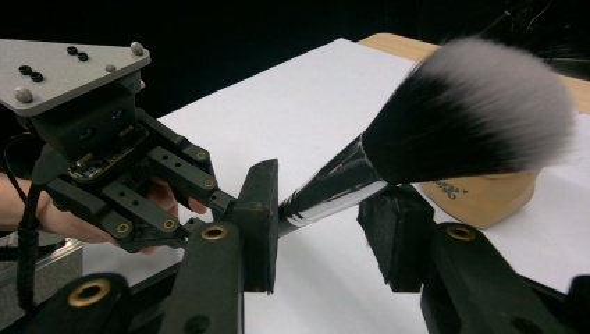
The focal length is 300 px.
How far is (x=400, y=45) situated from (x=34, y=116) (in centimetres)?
57.0

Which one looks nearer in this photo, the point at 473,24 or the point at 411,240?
the point at 411,240

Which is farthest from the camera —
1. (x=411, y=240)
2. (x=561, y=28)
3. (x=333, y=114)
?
(x=561, y=28)

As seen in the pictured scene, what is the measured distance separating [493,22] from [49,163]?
1800mm

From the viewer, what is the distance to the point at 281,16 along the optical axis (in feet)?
2.89

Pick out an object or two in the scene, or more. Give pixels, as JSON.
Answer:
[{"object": "silver ferrule", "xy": [320, 199]}]

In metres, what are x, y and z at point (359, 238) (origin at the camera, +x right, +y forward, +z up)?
(0.055, 0.253, -0.060)

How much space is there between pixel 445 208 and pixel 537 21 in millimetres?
1888

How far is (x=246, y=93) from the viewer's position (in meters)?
0.49

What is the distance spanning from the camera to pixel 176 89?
31.45 inches

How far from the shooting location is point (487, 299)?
5.0 centimetres

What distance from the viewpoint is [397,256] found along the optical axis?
0.08 meters

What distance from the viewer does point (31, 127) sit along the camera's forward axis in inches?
5.86

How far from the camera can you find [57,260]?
1.24 metres

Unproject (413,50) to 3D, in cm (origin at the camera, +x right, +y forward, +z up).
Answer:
(21.2, 53.4, 20.5)

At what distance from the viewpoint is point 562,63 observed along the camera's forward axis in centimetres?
146.7

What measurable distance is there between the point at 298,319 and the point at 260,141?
228 millimetres
